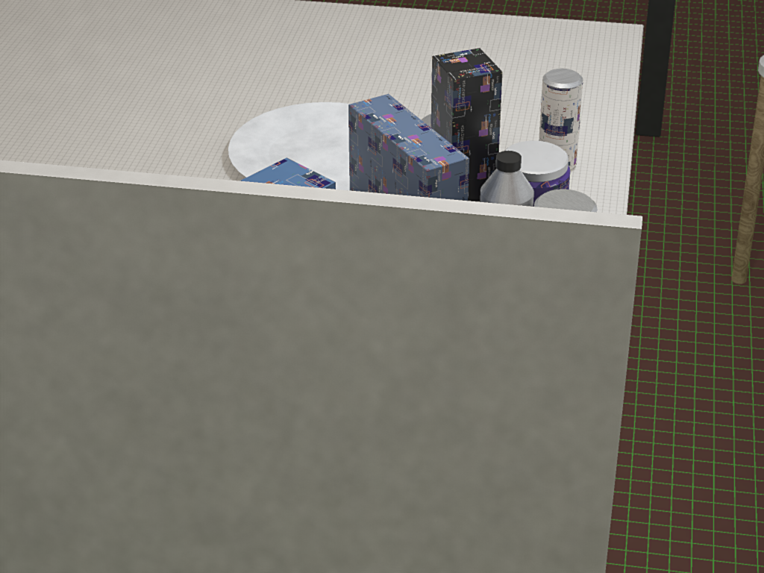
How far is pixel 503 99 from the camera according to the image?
7.683 feet

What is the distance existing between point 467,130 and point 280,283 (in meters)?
0.64

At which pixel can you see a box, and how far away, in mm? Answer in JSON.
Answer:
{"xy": [468, 110], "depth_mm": 1977}

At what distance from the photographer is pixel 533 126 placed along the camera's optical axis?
227.5 centimetres

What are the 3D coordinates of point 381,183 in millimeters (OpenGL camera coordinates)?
(0, 127, -1982)

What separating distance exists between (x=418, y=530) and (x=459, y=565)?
0.187ft

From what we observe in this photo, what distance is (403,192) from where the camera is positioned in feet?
6.35

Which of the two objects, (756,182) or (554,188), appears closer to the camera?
(554,188)

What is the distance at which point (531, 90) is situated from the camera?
2365 millimetres

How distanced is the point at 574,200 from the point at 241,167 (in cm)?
49.2

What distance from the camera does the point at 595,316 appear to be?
137.7 centimetres

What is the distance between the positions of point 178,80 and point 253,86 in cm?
11.4

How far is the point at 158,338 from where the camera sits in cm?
147.3

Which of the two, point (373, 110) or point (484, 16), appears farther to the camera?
point (484, 16)

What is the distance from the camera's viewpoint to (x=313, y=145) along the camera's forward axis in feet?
7.29

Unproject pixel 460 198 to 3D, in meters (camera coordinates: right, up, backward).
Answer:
(0.094, 0.104, -1.915)

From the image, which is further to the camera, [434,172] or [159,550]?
[434,172]

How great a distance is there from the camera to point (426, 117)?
7.296ft
